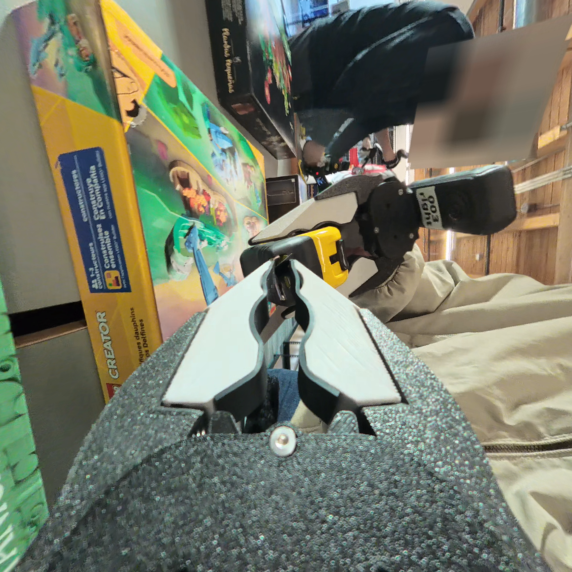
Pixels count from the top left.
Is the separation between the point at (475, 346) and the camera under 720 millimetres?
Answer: Yes
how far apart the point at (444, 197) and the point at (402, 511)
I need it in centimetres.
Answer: Best guess: 20.9 centimetres.
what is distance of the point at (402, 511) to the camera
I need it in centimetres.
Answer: The camera is 4.2 centimetres from the point at (402, 511).
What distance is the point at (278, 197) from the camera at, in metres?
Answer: Depth: 0.549 metres.
